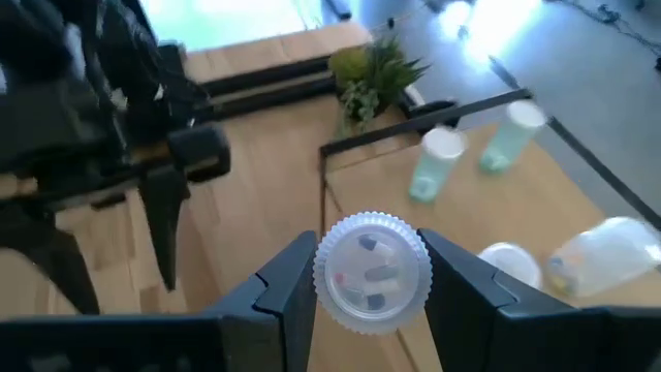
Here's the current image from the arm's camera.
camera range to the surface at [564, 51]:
2100 millimeters
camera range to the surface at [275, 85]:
534 millimeters
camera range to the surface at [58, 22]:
203 millimeters
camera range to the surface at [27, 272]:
362 millimeters
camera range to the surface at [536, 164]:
294 millimeters
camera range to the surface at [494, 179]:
283 millimeters
